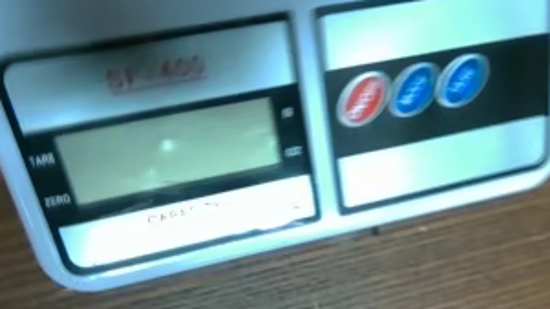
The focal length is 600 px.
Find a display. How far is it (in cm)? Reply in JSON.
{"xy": [148, 154], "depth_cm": 14.6}
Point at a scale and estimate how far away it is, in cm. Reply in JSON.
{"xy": [251, 95], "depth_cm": 14.7}
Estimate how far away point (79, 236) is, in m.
0.149
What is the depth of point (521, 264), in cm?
21.0
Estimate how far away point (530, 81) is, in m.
0.169
